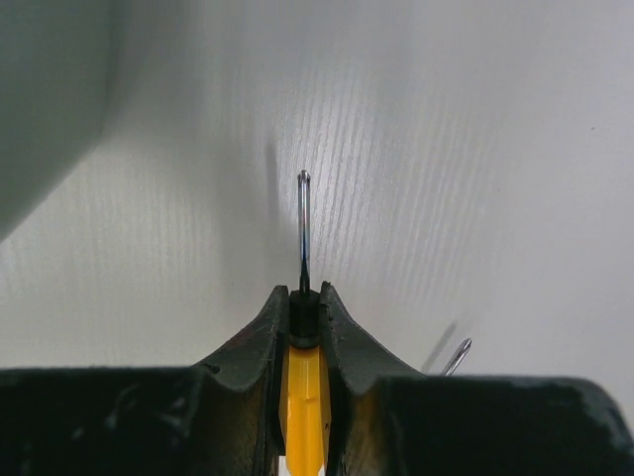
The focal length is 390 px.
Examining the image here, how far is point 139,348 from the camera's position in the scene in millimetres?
168

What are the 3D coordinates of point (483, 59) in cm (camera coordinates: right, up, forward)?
(6.6, 7.2, 15.3)

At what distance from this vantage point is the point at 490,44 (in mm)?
152

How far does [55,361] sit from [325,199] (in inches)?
5.23

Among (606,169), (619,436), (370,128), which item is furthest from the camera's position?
(606,169)

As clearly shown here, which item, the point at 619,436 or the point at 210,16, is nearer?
the point at 619,436

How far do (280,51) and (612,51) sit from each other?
0.141m

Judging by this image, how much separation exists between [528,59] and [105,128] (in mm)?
166

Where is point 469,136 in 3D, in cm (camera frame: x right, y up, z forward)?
(6.4, 4.4, 16.3)

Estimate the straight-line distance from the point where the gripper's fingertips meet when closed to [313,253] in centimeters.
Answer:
2.4

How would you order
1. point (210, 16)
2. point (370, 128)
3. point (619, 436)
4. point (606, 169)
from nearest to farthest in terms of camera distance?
point (619, 436) < point (210, 16) < point (370, 128) < point (606, 169)

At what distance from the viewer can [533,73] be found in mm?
159

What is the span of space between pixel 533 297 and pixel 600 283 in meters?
0.041

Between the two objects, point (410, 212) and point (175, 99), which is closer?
point (175, 99)

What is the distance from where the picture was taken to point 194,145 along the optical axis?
0.471ft

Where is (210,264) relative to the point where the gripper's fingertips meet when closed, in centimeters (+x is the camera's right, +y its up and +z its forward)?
(-4.0, 1.1, 1.2)

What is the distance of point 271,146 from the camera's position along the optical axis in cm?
14.9

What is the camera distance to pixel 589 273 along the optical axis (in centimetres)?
20.3

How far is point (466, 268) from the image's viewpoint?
0.186m

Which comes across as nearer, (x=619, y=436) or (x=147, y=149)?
(x=619, y=436)

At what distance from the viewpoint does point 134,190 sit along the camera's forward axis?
14.5 cm

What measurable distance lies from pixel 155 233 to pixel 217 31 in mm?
78

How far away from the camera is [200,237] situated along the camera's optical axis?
15.6 centimetres

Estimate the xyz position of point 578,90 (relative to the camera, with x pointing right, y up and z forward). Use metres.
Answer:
(0.113, 0.065, 0.166)

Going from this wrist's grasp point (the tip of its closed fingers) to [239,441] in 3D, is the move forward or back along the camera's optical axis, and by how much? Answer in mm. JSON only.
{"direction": "back", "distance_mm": 97}

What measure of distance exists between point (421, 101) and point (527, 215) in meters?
0.078

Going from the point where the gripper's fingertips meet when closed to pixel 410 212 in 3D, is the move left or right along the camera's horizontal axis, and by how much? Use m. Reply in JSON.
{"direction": "right", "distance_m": 0.045}
